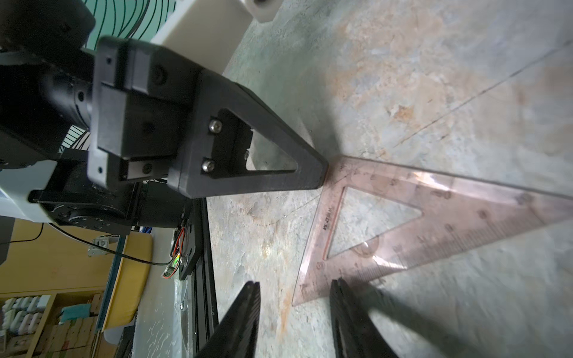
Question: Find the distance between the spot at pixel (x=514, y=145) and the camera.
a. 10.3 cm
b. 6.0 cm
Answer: b. 6.0 cm

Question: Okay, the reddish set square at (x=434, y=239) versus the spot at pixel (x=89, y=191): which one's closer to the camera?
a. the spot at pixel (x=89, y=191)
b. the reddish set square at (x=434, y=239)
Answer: b. the reddish set square at (x=434, y=239)

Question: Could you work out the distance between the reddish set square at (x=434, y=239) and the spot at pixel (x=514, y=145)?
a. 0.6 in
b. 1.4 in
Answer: b. 1.4 in

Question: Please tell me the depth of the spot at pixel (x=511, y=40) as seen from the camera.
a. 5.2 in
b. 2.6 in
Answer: b. 2.6 in

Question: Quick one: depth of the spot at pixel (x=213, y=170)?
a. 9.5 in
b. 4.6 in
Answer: b. 4.6 in

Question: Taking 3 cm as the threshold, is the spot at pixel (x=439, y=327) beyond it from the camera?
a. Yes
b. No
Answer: a. Yes

